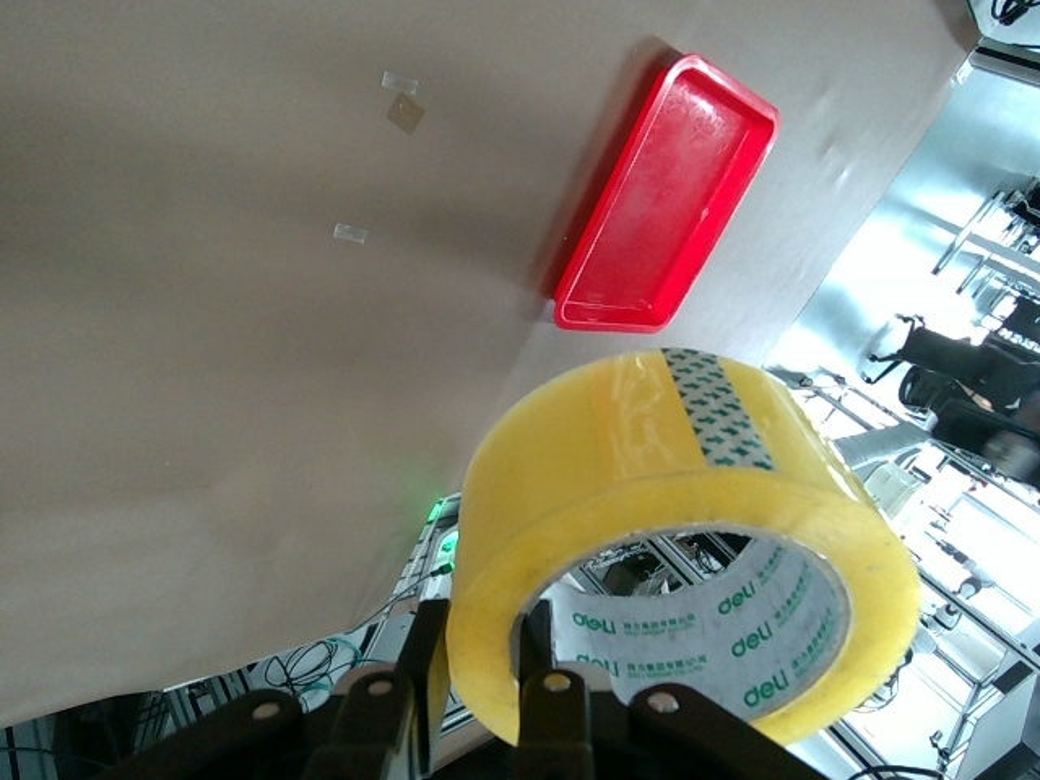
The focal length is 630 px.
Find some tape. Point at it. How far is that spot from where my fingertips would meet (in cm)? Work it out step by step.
Where the fingertips would meet: pixel (485, 635), depth: about 16.4 cm
Tape: pixel (637, 446), depth: about 12.7 cm
Ahead = object depth - fingertip depth = 12.7 - 16.4 = -3.7 cm
Right of the fingertips: about 3.3 cm
Down from the fingertips: about -5.2 cm
Distance = sqrt(ahead^2 + right^2 + down^2) = sqrt((-3.7)^2 + 3.3^2 + (-5.2)^2) = 7.2 cm
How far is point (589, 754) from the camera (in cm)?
9.1
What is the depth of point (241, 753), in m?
0.10
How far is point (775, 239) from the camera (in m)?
1.10
